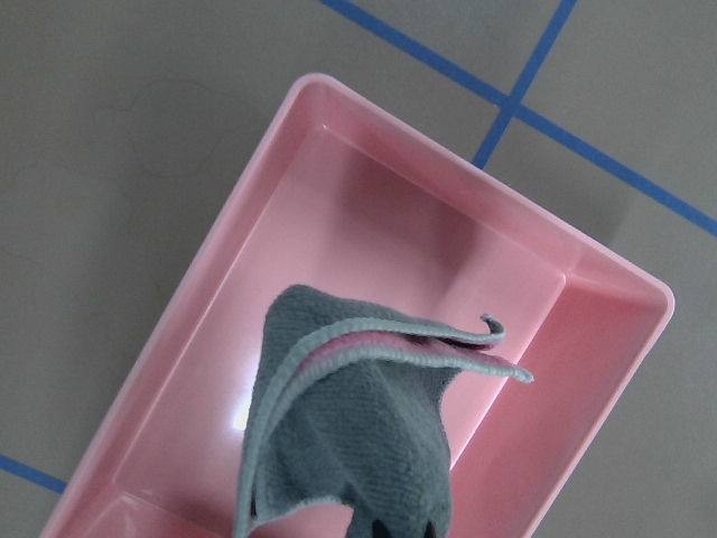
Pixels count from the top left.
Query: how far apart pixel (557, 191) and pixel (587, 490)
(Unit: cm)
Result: Best guess: 24.6 cm.
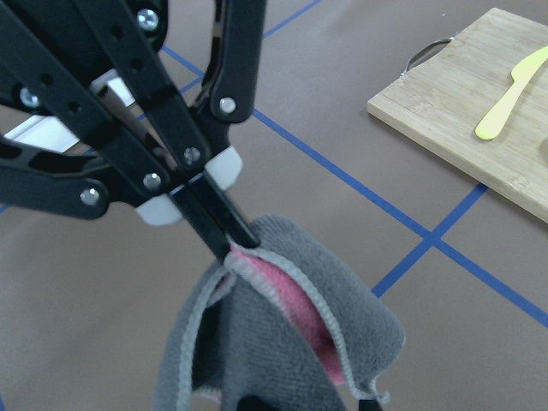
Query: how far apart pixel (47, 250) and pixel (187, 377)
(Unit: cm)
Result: Best guess: 38.8 cm.
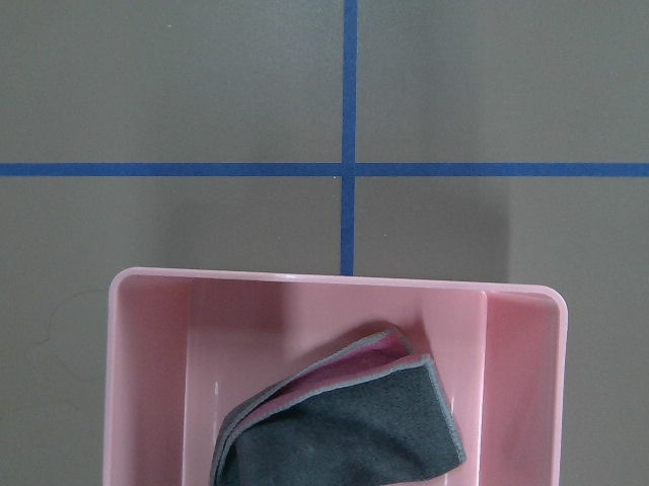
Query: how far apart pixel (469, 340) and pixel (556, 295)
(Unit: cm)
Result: Best guess: 11.5 cm.
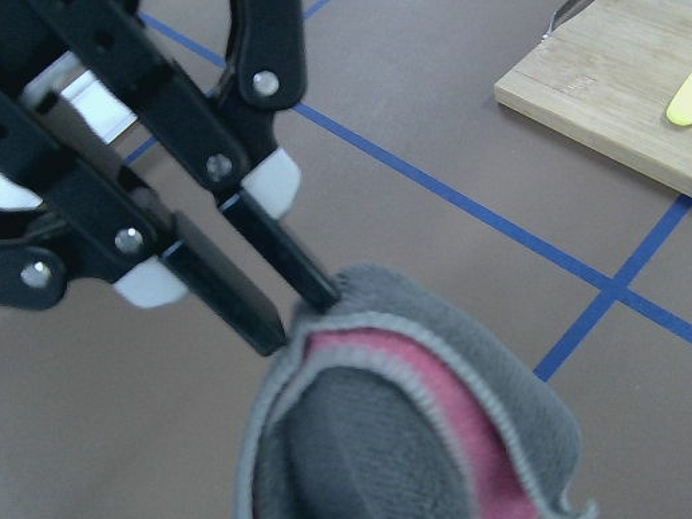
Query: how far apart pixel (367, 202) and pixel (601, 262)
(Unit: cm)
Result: Best guess: 16.9 cm.
